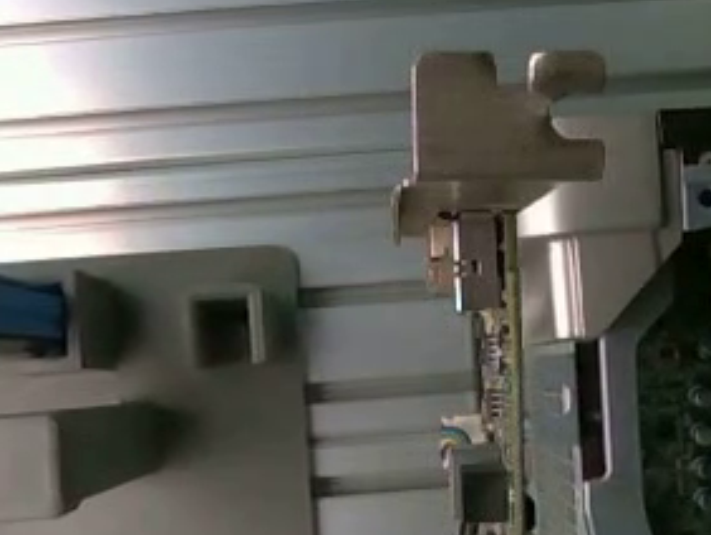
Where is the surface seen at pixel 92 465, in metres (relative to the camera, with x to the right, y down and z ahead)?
(-0.083, 0.063, 0.316)

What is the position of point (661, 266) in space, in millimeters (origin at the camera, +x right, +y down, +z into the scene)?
(81, 0, 261)

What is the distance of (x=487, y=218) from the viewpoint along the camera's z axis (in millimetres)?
143

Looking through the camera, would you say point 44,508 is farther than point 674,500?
No

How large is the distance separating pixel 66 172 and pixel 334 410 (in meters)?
0.149

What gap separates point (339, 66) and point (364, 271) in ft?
0.281

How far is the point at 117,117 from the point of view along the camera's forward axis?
43.0cm

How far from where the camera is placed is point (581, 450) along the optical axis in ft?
0.850

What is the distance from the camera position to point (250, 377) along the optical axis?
413 mm

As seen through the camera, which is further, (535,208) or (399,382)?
(399,382)

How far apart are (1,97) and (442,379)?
219 mm

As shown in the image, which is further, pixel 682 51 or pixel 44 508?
pixel 682 51

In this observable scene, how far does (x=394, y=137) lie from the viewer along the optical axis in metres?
0.424

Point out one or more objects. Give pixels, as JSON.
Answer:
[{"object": "gpu", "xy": [490, 495]}]

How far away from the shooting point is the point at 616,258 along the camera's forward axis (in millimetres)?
250

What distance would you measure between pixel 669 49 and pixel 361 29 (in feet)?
0.424

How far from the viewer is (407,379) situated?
16.29 inches

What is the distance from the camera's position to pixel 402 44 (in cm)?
42.7
